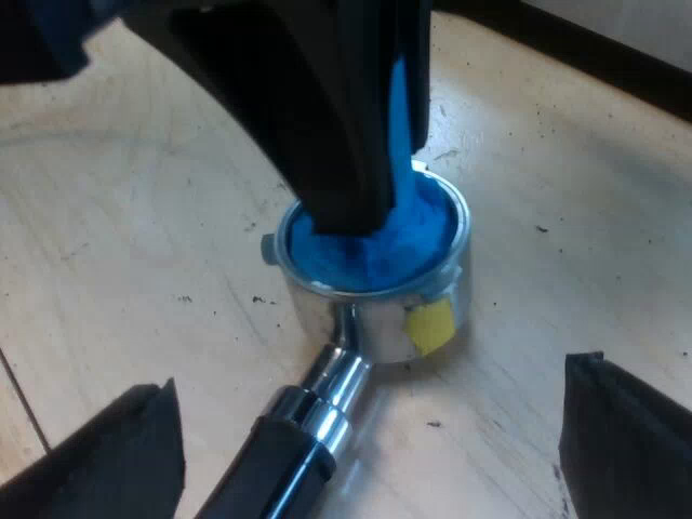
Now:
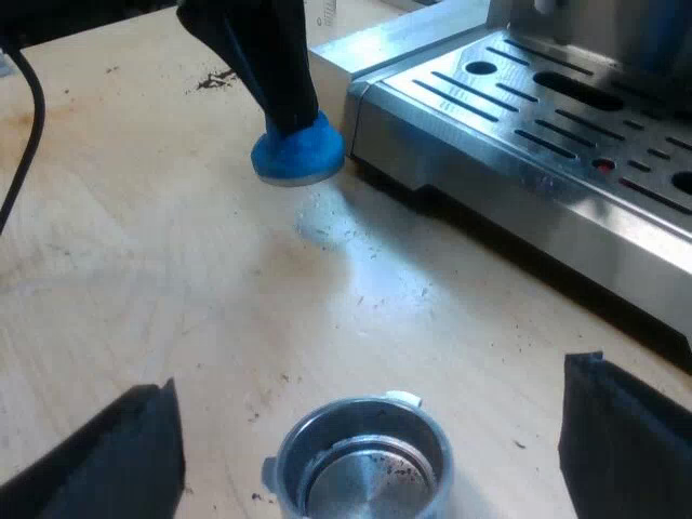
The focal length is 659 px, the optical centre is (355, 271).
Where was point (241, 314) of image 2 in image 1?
[231, 129]
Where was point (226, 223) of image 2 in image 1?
hidden
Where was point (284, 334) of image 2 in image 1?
hidden
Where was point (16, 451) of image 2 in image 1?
[7, 280]
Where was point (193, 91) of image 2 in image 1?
out of view
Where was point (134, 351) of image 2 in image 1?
[120, 176]
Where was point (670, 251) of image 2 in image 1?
out of view
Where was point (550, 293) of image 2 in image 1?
[574, 73]
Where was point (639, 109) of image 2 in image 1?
out of view
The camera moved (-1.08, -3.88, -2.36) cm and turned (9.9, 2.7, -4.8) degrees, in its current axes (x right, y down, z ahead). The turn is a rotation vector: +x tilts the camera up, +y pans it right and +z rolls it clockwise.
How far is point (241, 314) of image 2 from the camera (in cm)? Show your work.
Match in image 1: (231, 129)
Lens distortion: small
Corrected for the turn = (231, 129) rotated by (-9.9, -2.7, 4.8) degrees = (209, 233)
Parallax in y = 233 - 314 = -81 px
Pixels from centre = 233 - 271 = -38 px
Depth = (focal length * move down - pixels from centre * move ahead) / parallax = (659 * (-3.88) - (-38) * (-2.36)) / (-81) = (-2556.92 - 89.68) / (-81) = -2646.6 / (-81) = 32.7 cm
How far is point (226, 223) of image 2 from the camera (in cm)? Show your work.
Match in image 1: hidden, so can't triangulate
Estimated depth: about 38.7 cm
